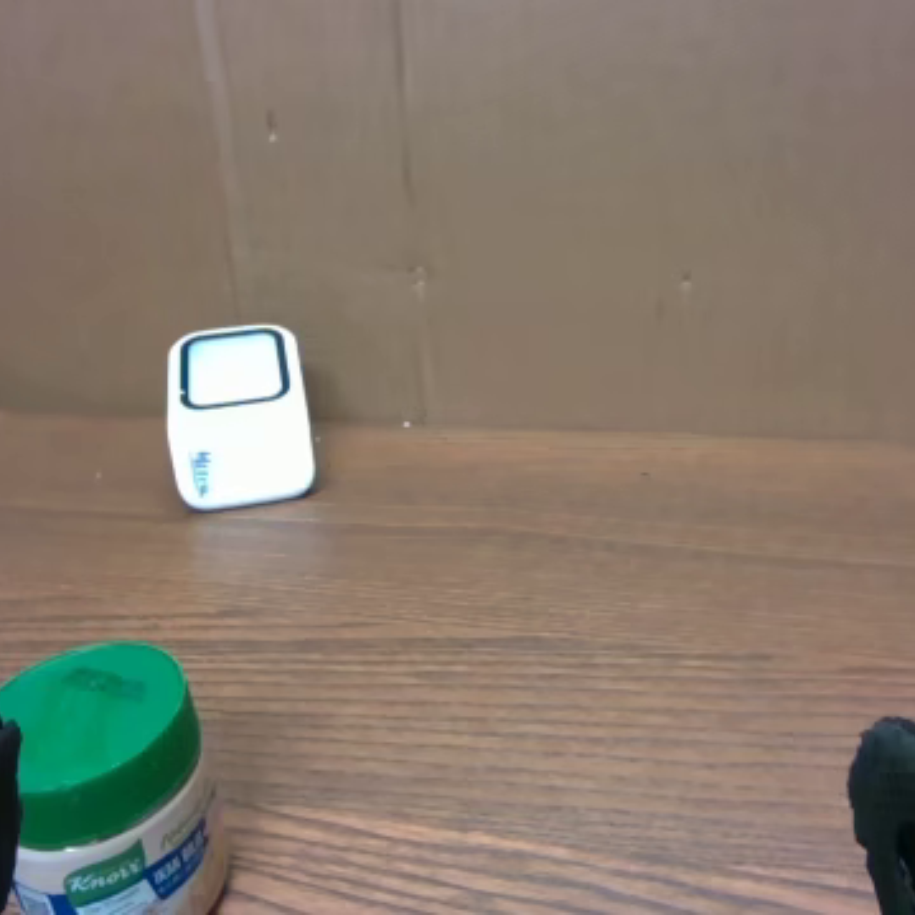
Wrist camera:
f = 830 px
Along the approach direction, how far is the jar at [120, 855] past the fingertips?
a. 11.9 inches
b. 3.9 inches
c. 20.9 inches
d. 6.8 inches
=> b
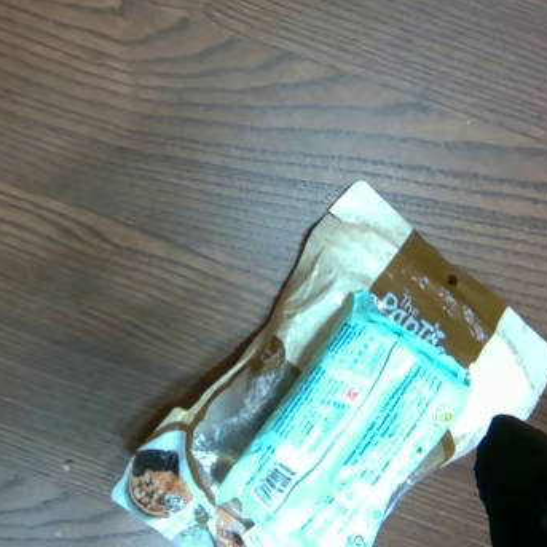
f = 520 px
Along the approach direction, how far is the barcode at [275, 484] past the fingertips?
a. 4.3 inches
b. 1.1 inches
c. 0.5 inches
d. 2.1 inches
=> a
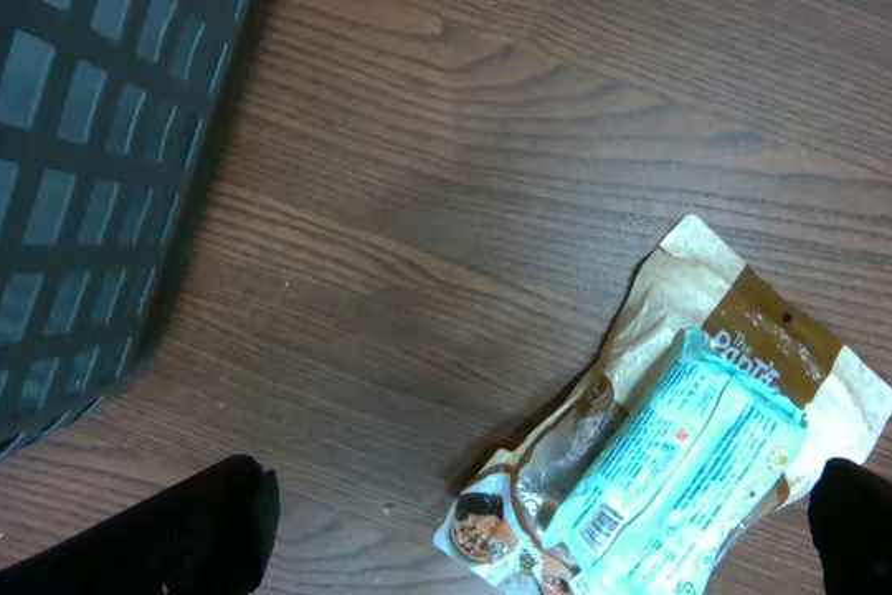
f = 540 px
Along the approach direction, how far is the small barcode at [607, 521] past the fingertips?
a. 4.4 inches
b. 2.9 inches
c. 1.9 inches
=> a
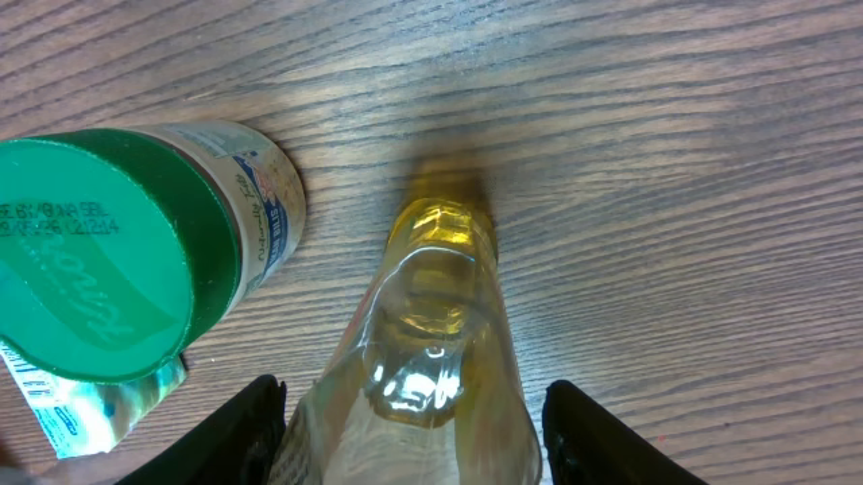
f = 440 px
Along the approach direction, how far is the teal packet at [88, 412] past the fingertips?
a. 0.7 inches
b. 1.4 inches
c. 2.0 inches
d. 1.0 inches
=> c
